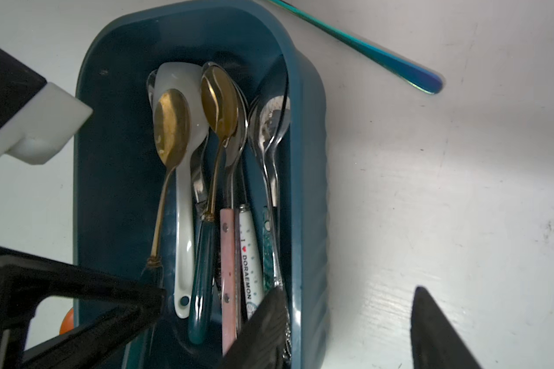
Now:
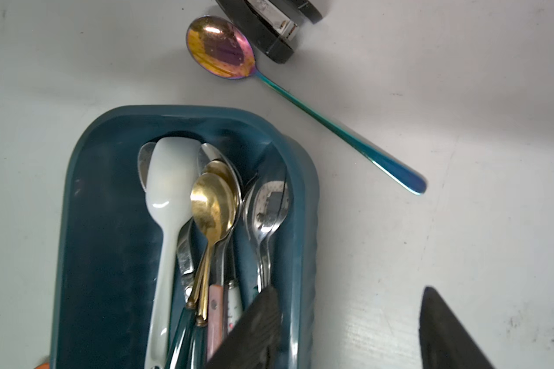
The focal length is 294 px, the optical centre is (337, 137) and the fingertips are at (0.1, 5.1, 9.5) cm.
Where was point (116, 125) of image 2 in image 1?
[119, 37]
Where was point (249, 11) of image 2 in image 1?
out of view
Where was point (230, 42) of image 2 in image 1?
out of view
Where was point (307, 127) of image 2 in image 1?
[311, 38]
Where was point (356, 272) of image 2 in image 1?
[369, 187]
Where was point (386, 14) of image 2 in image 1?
out of view
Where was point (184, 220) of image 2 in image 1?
[194, 146]
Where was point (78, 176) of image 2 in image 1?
[86, 95]
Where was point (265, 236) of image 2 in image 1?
[271, 152]
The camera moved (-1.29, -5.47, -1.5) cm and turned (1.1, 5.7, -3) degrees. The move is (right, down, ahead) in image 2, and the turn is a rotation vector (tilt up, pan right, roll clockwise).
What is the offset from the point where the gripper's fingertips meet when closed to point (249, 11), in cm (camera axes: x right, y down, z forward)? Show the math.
Same point in image 1: out of view, so can't triangulate
Depth by eye ~ 20.4 cm
Right of the camera ~ -6.1 cm
Down from the camera ~ -8.1 cm
Offset = (right, down, depth) - fingertips = (-6.1, -8.1, 20.4) - (0.1, 5.1, 9.5) = (-6.2, -13.2, 10.9) cm
Between the fingers? no
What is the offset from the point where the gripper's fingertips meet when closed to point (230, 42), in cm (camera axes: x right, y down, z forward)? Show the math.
Same point in image 1: out of view, so can't triangulate
Depth by eye ~ 21.9 cm
Right of the camera ~ -8.0 cm
Down from the camera ~ -6.6 cm
Offset = (right, down, depth) - fingertips = (-8.0, -6.6, 21.9) - (0.1, 5.1, 9.5) = (-8.1, -11.7, 12.4) cm
Between the fingers? no
